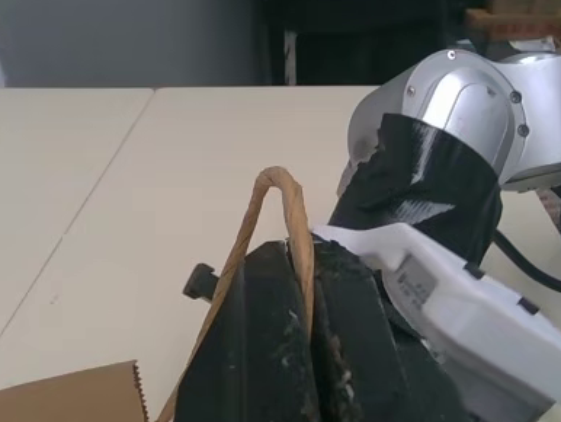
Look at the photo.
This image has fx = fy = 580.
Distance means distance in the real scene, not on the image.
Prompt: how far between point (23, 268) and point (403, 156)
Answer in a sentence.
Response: Taking depth into account, point (23, 268) and point (403, 156) are 33.0 cm apart.

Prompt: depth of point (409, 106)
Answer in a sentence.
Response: From the viewpoint of this photo, point (409, 106) is 22.6 cm away.

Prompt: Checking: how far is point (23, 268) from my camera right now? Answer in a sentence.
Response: The distance from the camera to point (23, 268) is 43.3 cm.

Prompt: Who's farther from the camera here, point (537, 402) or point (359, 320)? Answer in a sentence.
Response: For point (537, 402) versus point (359, 320), the deeper object is point (537, 402).

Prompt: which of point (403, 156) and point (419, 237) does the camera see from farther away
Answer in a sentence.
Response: Measured from the camera, the farther of point (403, 156) and point (419, 237) is point (403, 156).

